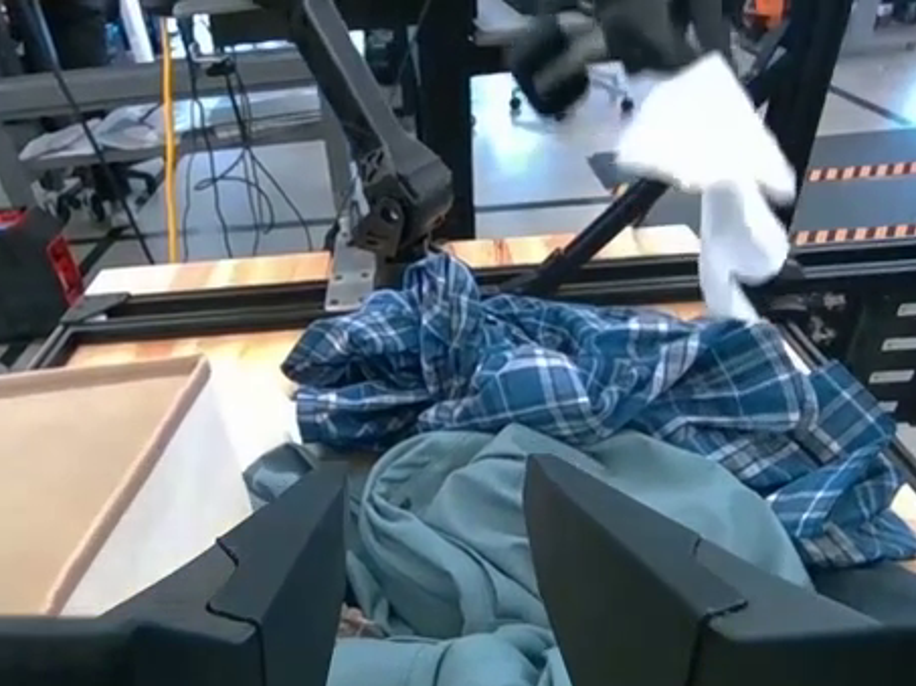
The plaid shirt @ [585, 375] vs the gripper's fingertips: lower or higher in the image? In the image, the plaid shirt @ [585, 375] appears higher than the gripper's fingertips.
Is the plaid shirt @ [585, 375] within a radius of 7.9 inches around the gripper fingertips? no
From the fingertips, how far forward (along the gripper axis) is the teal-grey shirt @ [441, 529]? Still 8.5 inches.
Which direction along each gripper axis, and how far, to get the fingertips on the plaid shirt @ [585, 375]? Go 4.4 inches to the right, 3.4 inches down and 11.2 inches forward.
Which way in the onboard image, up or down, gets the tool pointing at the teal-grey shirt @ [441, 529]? Go down.
